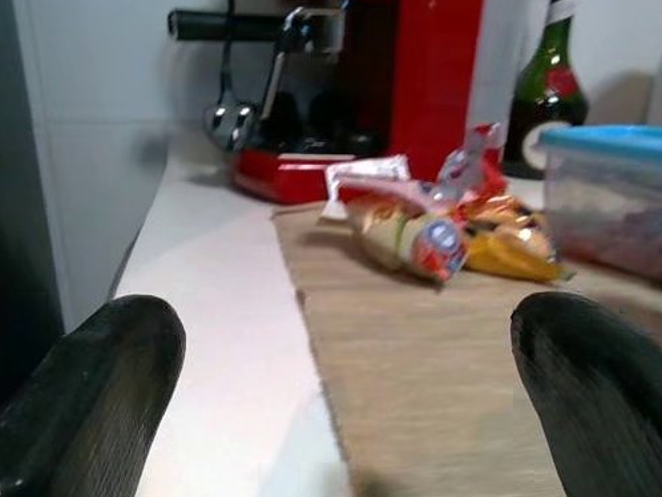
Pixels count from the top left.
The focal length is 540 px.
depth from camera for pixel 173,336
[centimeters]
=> 9.4 cm
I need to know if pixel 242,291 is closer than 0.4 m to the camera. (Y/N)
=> Y
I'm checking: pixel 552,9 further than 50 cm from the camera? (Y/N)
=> Y
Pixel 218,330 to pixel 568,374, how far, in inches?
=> 7.6 in
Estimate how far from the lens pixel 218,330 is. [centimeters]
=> 25.2 cm
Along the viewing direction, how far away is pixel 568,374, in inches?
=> 3.3 in
